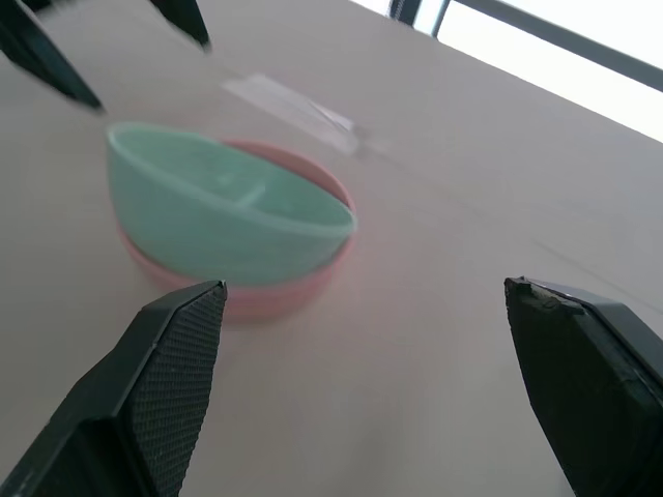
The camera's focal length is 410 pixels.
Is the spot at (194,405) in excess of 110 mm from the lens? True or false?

False

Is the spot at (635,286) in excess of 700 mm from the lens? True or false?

False

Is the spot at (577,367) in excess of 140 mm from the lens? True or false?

False

